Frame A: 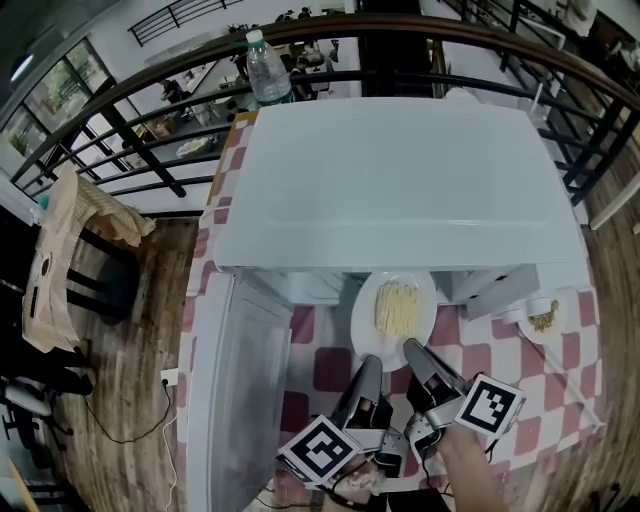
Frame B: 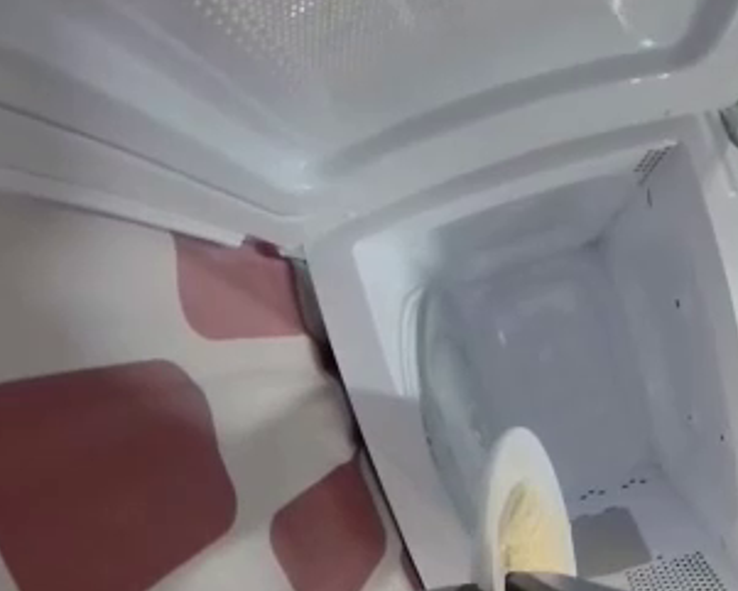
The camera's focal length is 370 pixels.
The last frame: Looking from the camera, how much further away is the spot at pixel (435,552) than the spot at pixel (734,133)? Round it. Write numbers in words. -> six centimetres
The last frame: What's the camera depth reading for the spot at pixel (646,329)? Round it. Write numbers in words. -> twenty-five centimetres
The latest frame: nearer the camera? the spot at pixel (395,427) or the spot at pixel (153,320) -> the spot at pixel (153,320)
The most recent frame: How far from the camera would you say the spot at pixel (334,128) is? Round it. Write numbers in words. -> fifteen centimetres
